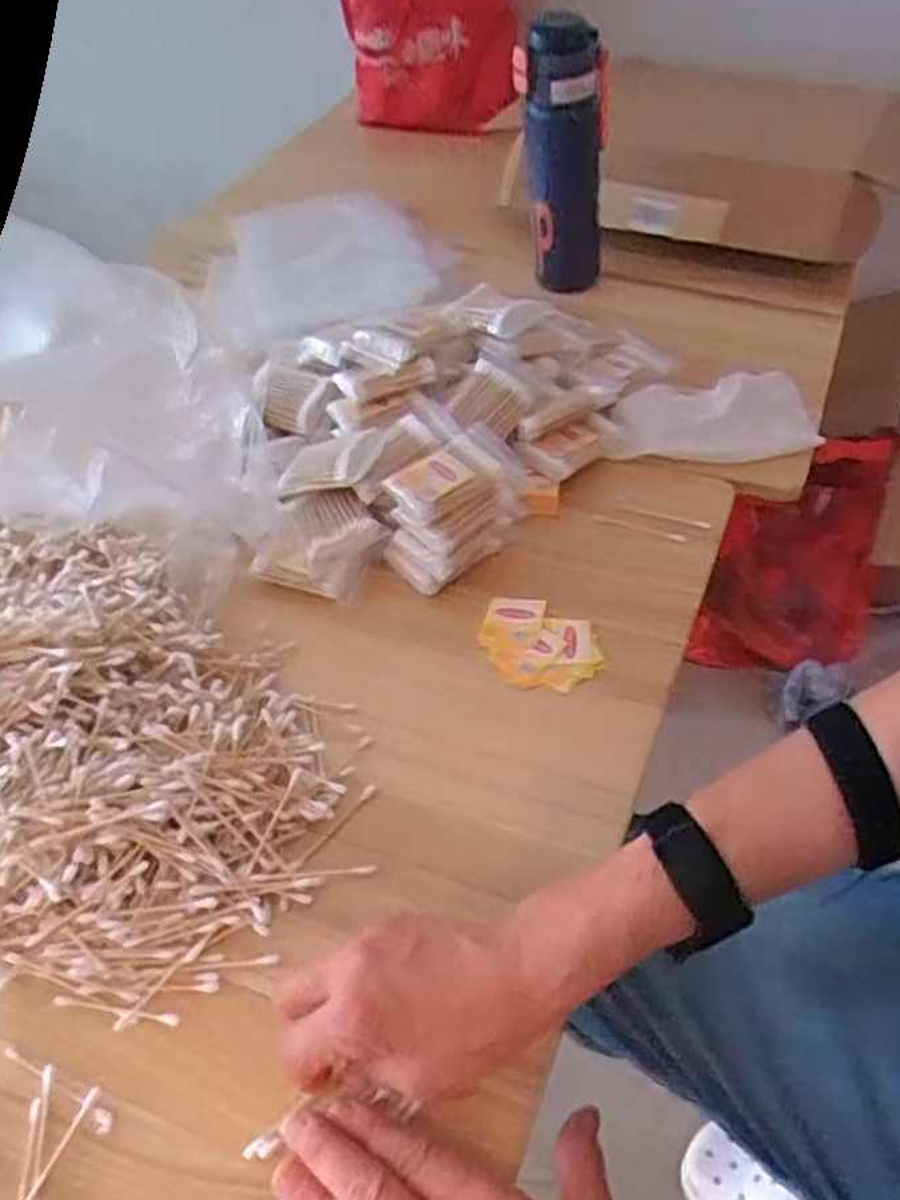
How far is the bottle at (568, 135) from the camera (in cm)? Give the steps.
Endpoints: (564, 9), (557, 292)
Actual size ≈ 27.3 cm
Apparent size = sqrt((564 - 557)^2 + (292 - 9)^2) = 283 px
Focal length ≈ 800 px
Distance from the camera = focal length * actual size / apparent size = 800 * 27.3 / 283 = 77.2 cm
